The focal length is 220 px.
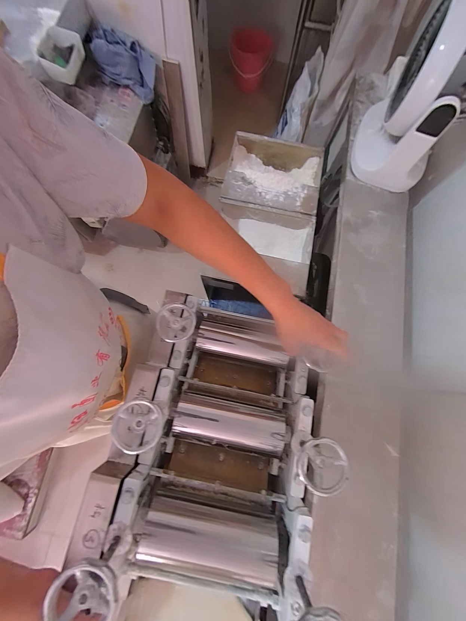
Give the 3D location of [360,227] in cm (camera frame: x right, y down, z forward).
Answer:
(31.7, -20.7, 55.7)

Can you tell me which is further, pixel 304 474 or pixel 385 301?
pixel 385 301

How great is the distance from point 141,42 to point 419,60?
1162 millimetres

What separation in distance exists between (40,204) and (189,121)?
1.463m

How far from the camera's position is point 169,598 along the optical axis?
1.390 feet

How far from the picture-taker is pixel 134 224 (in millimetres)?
1279

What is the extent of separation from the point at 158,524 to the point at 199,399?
0.684 ft

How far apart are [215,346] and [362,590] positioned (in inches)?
19.79

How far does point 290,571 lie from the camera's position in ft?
1.134

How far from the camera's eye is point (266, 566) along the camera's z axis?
36.8 centimetres

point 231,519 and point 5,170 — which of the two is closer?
point 5,170

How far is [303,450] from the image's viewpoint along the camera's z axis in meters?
0.352

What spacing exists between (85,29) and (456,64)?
54.75 inches

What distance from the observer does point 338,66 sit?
2.935ft

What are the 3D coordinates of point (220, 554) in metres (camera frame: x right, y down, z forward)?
(-0.021, 0.406, 0.373)

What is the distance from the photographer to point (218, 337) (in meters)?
0.554

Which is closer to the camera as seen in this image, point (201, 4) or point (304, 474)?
point (304, 474)

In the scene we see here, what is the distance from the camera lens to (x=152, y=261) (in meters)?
1.655

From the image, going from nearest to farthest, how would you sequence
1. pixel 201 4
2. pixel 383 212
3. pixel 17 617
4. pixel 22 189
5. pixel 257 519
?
pixel 22 189
pixel 17 617
pixel 257 519
pixel 383 212
pixel 201 4

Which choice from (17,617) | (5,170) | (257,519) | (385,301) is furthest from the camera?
(385,301)

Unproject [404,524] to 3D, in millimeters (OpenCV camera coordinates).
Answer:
(369, 460, 482)

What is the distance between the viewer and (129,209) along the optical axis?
28.4 centimetres

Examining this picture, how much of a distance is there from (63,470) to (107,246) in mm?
1453
